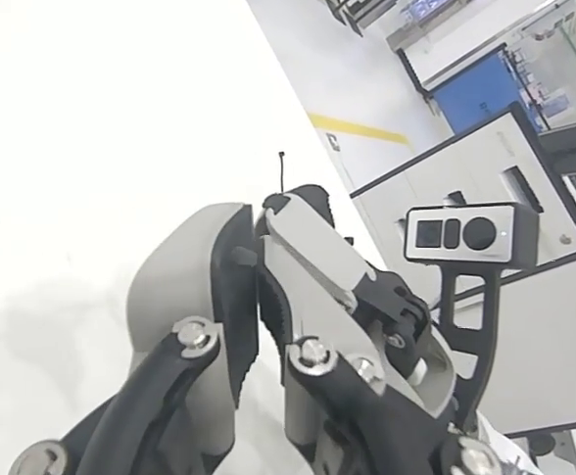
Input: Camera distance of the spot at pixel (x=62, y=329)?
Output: about 21cm
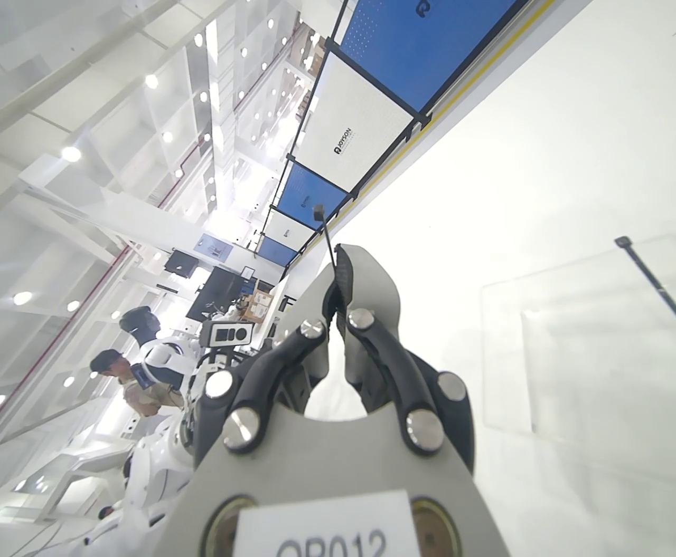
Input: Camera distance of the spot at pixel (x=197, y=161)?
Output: about 681cm
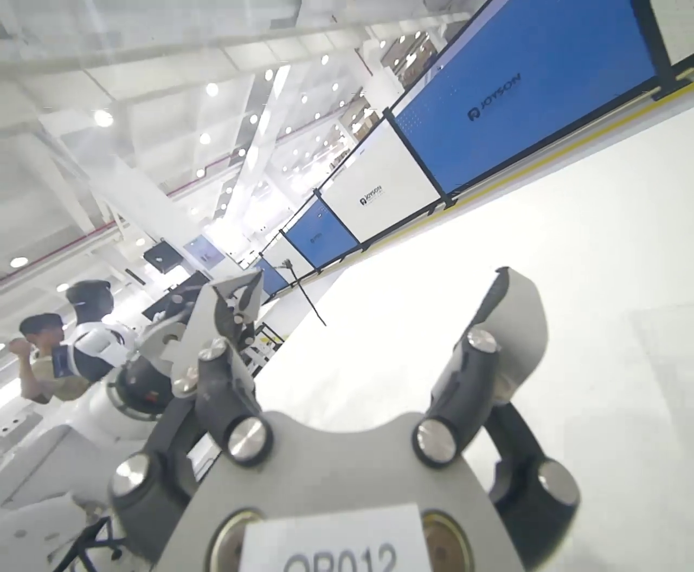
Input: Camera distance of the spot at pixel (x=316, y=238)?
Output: about 392cm
